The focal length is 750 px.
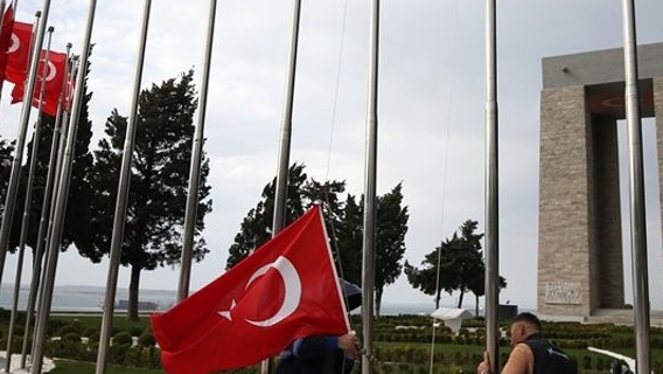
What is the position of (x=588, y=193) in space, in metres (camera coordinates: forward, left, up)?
(43.90, -15.20, -0.32)

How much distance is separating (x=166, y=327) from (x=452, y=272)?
51.4 meters

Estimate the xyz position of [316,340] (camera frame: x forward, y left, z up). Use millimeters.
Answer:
(6301, 113, -1239)

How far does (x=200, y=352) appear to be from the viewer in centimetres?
633

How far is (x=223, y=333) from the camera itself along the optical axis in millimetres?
6287

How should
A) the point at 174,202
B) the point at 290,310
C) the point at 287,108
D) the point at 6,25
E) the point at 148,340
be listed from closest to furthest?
1. the point at 290,310
2. the point at 287,108
3. the point at 6,25
4. the point at 148,340
5. the point at 174,202

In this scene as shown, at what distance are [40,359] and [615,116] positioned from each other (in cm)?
4728

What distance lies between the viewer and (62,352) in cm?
2194

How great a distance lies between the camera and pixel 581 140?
44.5 meters

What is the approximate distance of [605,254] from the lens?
45.9 metres

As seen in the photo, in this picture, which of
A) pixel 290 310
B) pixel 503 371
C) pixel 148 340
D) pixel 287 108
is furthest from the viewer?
pixel 148 340

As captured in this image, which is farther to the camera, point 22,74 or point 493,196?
point 22,74

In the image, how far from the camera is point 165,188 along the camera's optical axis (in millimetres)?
39961

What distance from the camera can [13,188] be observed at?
9975 mm

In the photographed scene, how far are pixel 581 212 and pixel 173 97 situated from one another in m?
24.2

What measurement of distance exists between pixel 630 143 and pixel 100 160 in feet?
120

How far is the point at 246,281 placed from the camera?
6496mm

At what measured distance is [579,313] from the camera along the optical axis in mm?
41738

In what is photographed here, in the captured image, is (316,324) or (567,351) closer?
(316,324)

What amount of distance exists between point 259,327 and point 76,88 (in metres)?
4.59

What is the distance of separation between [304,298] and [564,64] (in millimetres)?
44328

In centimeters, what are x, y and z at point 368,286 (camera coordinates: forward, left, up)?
(665, -33, -85)

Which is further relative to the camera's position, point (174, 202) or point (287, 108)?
point (174, 202)
